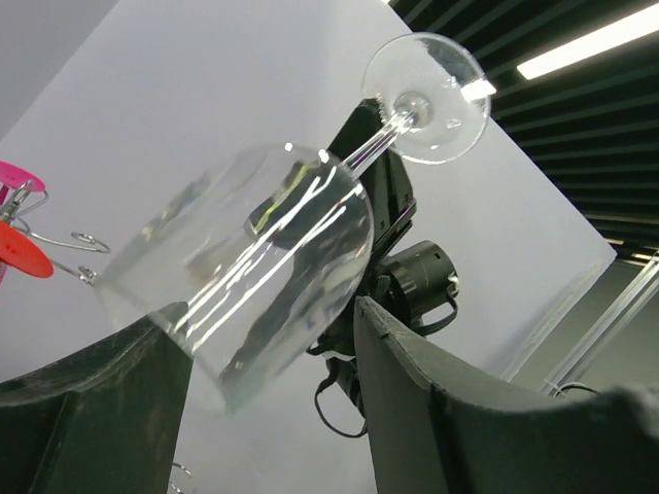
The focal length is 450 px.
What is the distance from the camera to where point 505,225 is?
934mm

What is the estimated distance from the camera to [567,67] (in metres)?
2.47

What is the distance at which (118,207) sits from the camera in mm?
740

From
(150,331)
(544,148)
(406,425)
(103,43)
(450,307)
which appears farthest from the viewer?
(544,148)

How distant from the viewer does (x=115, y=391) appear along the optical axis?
77 mm

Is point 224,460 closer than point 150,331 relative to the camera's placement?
No

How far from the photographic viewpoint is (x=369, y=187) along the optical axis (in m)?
0.27

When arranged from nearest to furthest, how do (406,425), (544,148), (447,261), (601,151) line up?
(406,425)
(447,261)
(601,151)
(544,148)

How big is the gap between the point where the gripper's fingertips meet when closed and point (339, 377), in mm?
276

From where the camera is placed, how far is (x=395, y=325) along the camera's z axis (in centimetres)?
11.2

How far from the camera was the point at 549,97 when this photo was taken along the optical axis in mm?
2755

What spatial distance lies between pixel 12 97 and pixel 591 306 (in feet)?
3.79

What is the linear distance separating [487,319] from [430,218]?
0.822 ft

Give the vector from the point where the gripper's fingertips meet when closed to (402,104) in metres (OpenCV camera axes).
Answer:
(0.056, -0.093, 0.089)

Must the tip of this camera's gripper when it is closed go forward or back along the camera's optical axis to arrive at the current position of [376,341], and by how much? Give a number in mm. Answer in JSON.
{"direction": "back", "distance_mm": 40}

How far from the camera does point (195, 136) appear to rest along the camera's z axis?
2.494ft

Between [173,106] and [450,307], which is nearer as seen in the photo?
[450,307]

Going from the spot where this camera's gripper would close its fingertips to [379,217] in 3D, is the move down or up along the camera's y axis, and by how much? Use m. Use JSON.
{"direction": "up", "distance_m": 0.037}

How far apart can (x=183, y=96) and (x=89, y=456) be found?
2.536ft

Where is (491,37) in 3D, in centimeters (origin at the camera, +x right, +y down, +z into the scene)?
(93.2, -121.2, 266.7)

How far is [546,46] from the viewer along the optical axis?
2483 millimetres

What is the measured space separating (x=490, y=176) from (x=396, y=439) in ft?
2.93

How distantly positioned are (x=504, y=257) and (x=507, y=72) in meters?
2.27

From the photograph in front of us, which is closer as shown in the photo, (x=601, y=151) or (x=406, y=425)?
(x=406, y=425)

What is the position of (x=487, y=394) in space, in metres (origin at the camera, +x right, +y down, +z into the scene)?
(0.024, 0.023, 0.070)

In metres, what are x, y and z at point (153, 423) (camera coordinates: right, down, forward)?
(-0.040, 0.041, 0.098)

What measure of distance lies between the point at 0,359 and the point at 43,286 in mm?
151
